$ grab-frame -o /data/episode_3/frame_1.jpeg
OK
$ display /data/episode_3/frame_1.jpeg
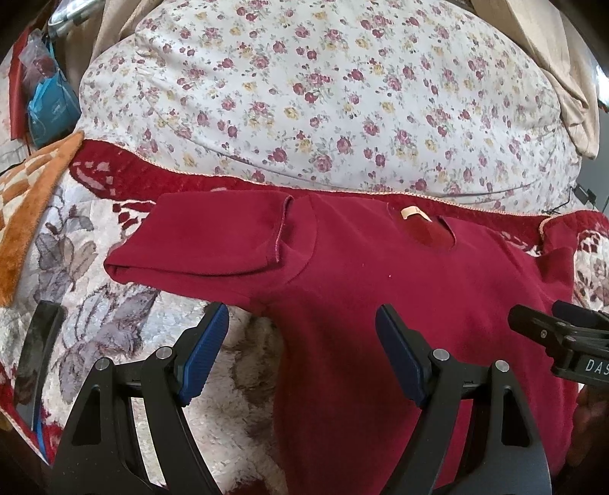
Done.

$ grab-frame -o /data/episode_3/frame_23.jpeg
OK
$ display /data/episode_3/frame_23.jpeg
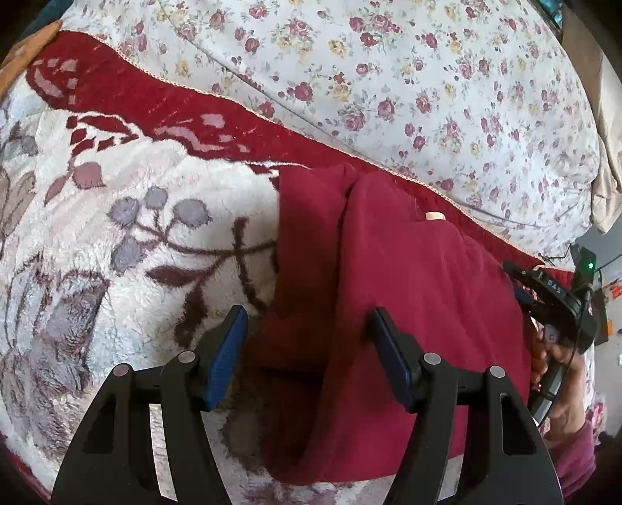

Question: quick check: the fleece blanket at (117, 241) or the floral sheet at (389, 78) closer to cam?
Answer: The fleece blanket.

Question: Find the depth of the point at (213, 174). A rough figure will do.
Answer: 17 centimeters.

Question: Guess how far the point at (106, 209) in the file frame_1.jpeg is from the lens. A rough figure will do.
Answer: 27 centimeters.

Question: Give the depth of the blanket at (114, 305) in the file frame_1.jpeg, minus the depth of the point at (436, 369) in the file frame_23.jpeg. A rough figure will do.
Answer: 10 centimeters.

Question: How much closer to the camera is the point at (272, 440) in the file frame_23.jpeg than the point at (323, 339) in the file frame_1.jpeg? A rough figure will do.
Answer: 5 centimeters.

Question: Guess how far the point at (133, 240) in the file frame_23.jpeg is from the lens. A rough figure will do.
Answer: 12 centimeters.

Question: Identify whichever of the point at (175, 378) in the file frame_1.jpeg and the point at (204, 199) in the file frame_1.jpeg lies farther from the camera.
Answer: The point at (204, 199) in the file frame_1.jpeg.

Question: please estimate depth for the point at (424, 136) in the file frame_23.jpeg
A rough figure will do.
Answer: 28 centimeters.

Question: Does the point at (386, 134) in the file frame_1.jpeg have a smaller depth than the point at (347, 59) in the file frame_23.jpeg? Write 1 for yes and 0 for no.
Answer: 0

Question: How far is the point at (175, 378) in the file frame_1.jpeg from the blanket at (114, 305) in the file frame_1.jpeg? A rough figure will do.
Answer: 16 centimeters.

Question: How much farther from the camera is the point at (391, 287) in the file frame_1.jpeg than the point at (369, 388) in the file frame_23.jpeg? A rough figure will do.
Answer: 9 centimeters.

